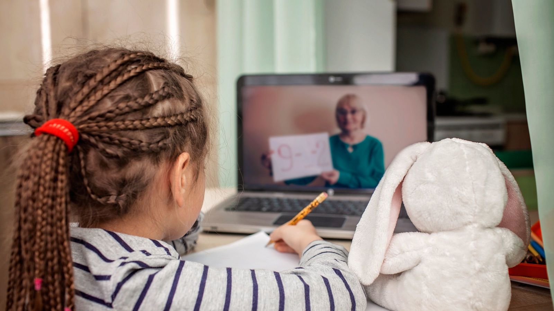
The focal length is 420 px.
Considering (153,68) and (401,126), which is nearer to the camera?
(153,68)

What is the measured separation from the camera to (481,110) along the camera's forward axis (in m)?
2.78

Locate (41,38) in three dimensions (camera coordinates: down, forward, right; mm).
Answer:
(-510, 1825, -1029)

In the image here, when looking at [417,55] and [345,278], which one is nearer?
[345,278]

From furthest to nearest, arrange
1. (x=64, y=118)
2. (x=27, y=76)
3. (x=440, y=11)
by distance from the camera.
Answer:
(x=440, y=11), (x=27, y=76), (x=64, y=118)

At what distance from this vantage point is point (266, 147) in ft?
3.13

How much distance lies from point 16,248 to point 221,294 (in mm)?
191

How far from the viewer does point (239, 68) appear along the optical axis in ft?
4.59

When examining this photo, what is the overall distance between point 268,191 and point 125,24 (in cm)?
120

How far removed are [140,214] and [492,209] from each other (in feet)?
1.18

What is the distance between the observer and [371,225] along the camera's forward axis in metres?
0.43

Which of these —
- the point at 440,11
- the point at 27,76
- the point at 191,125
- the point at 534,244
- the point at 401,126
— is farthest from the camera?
the point at 440,11

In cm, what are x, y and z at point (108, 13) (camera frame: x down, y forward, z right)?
(-60, 177, -71)

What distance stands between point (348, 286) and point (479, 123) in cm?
227

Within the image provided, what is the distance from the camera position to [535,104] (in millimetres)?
410

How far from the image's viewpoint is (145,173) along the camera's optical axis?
44cm

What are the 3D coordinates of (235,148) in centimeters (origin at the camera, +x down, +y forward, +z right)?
(-2, 107, -11)

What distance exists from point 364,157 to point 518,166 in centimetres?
65

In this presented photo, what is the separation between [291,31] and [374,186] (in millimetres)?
649

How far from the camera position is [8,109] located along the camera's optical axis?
6.15ft

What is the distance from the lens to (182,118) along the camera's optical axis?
452mm

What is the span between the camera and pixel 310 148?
94 centimetres

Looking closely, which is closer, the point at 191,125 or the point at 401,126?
the point at 191,125
